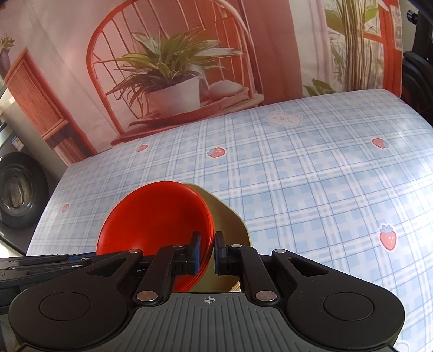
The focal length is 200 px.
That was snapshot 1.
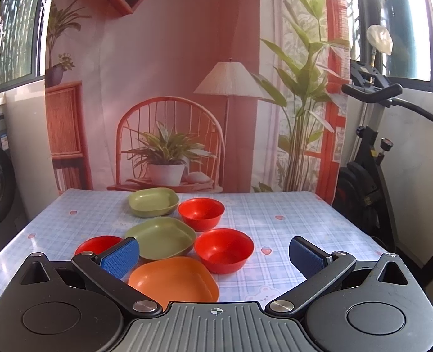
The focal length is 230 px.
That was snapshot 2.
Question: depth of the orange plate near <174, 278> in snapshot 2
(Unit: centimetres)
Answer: The camera is 40.2 cm from the orange plate near <174, 278> in snapshot 2.

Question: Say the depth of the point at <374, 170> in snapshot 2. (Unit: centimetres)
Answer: I'd estimate 80.7 cm.

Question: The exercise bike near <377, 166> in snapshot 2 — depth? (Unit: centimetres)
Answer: The exercise bike near <377, 166> in snapshot 2 sits about 79.1 cm away.

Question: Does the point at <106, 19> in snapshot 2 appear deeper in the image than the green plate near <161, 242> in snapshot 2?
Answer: Yes

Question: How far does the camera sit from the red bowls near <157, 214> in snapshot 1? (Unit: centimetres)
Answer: I'd estimate 19.4 cm.

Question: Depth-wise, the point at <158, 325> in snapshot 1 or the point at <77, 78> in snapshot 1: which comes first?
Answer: The point at <158, 325> in snapshot 1 sits closer.

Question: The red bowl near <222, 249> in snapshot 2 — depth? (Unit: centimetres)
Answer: Its depth is about 49.5 cm.

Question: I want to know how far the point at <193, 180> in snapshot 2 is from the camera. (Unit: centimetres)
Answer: That's 90.3 cm.

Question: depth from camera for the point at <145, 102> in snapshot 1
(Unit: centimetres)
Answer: It's 48.8 cm away.

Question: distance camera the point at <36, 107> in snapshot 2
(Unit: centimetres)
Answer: Somewhere near 107.1 cm.

